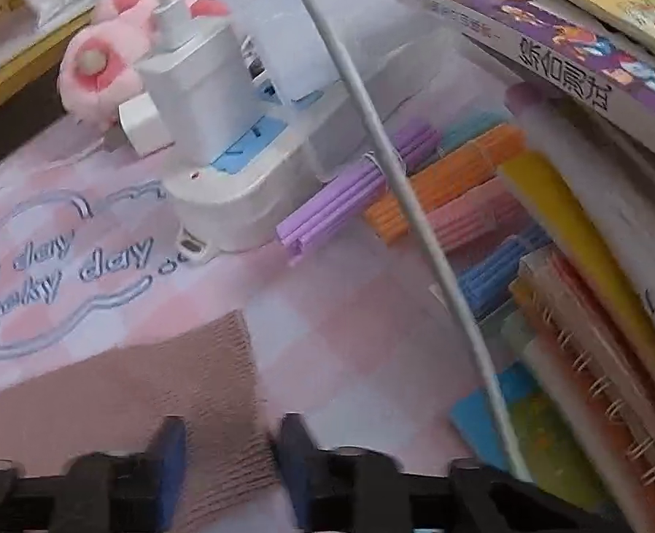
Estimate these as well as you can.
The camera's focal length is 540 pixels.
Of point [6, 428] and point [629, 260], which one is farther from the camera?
point [6, 428]
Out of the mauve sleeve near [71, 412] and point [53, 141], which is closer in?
the mauve sleeve near [71, 412]
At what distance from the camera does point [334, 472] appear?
roughly 3.7 inches
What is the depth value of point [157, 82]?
roughly 7.1 inches
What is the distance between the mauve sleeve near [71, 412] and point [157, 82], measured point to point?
roughly 4.9 inches
